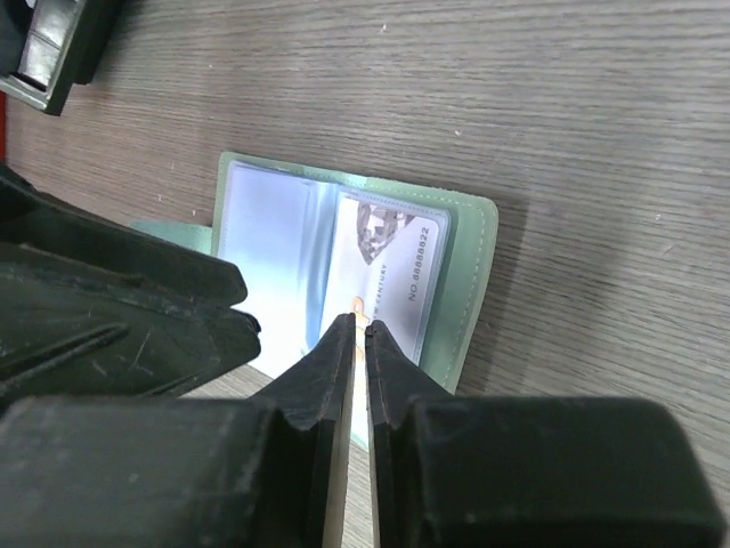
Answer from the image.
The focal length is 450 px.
From the viewpoint of this photo, the point at (11,226) is 143 mm away.
Between the point at (219,497) and the point at (72,98), the one that lies farther from the camera is the point at (72,98).
The z-distance from the camera to the point at (494,159) is 153 mm.
The point at (88,349) lies at roughly 111 mm from the camera.
The actual distance between the point at (494,159) and the point at (219,497) is close to 144 mm.
From where the picture was taken, the point at (462,58) is about 156 mm away.
The estimated depth of the point at (33,238) from the camera is 146 mm.
